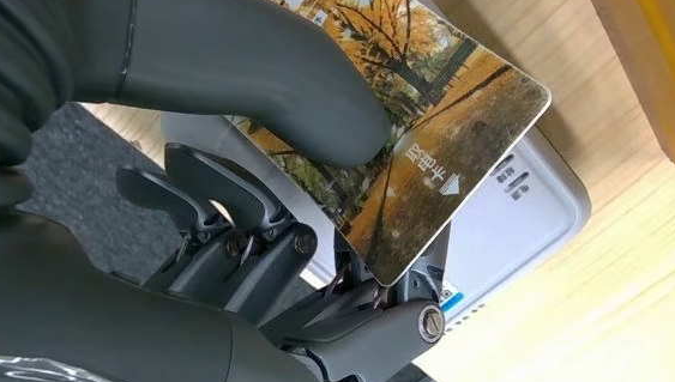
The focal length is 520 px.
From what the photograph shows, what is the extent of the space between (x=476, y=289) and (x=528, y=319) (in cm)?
5.6

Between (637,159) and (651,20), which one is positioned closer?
(651,20)

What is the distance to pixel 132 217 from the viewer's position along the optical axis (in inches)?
41.37

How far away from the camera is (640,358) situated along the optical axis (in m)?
0.226

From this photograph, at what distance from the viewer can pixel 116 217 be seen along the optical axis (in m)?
1.050

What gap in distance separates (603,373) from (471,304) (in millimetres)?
101

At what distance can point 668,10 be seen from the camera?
0.121m

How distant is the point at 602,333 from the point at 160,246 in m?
0.984

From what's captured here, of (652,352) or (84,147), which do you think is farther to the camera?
(84,147)

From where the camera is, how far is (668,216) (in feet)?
0.649

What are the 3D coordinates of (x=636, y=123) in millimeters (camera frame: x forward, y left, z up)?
(184, -111, 25)

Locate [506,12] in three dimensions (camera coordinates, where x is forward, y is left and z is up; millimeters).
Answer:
(172, -57, 60)

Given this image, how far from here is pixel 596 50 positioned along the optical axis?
0.175 meters

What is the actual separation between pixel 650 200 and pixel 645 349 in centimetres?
7.7

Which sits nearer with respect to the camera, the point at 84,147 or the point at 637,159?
the point at 637,159

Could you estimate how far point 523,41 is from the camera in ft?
0.576

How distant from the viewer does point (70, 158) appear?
1.000 metres

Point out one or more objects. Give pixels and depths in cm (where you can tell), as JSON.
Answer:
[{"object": "ID card", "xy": [420, 121]}, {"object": "card reader", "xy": [510, 216], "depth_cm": 16.9}]
